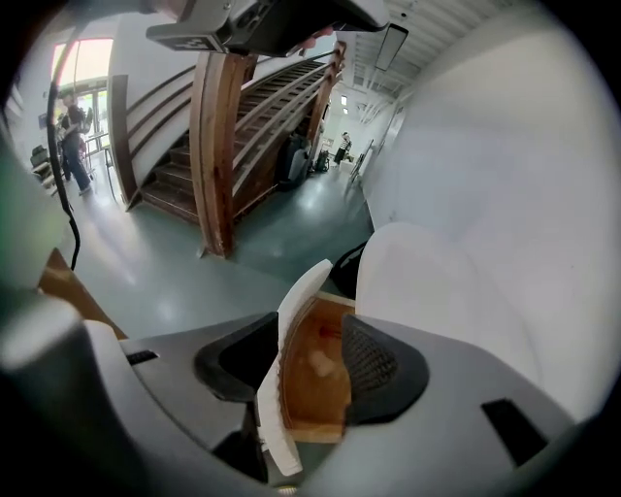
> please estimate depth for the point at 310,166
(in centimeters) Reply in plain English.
Along the camera's viewing axis, the point at 310,166 is 294.3 cm out.
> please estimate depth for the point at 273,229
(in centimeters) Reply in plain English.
Along the camera's viewing axis, the point at 273,229 is 145.1 cm out.
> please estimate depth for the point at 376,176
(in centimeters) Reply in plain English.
Along the camera's viewing axis, the point at 376,176 is 245.3 cm out.
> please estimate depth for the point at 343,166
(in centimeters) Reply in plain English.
Along the camera's viewing axis, the point at 343,166 is 433.5 cm out.
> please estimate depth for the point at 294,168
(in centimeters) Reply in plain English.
Along the camera's viewing axis, the point at 294,168 is 194.0 cm out.
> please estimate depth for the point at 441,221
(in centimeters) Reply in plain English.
Along the camera's viewing axis, the point at 441,221 is 70.0 cm out.
